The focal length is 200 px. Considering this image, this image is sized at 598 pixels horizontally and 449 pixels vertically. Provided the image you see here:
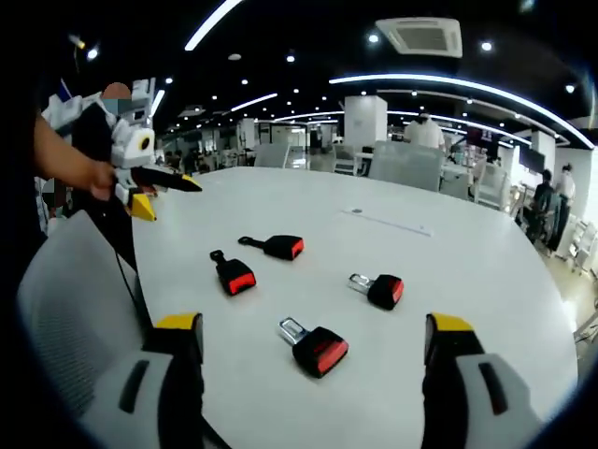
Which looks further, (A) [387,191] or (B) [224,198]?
(A) [387,191]

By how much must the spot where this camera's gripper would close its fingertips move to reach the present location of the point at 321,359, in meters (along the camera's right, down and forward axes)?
(0.012, 0.069, 0.043)

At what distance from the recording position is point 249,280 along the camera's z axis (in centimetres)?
29.7

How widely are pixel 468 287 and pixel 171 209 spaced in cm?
99.6

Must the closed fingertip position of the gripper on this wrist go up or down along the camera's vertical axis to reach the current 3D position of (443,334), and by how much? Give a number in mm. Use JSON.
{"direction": "up", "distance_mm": 25}

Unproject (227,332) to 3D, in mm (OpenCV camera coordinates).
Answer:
(-103, 135, 220)

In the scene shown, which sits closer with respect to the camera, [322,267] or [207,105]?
[322,267]

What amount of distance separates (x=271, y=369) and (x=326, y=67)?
4728mm

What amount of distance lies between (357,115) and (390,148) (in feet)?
14.22

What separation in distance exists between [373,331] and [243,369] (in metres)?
0.17

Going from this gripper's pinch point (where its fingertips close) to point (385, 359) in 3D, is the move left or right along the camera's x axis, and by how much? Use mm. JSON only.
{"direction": "right", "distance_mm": 89}

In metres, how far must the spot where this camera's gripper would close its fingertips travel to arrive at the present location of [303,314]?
0.14

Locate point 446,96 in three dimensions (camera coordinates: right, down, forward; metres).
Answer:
(3.544, -3.358, 3.159)

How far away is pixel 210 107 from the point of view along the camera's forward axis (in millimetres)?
4894

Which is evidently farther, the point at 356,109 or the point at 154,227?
the point at 356,109

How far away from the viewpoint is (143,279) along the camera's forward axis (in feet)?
0.97

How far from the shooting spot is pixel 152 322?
0.21 metres

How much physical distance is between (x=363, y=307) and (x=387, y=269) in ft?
0.36

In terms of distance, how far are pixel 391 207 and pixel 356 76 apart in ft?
14.09

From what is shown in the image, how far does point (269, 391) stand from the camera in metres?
0.15

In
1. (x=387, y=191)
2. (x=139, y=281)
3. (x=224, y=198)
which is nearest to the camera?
(x=139, y=281)

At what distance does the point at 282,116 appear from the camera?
597.9cm

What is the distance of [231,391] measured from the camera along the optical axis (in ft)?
0.48

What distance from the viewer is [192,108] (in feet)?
14.98

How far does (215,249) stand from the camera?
0.41 meters

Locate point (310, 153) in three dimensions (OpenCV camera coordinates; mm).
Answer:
(154, -2377, 5874)

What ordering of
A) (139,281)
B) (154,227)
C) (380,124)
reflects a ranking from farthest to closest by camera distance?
(380,124), (154,227), (139,281)
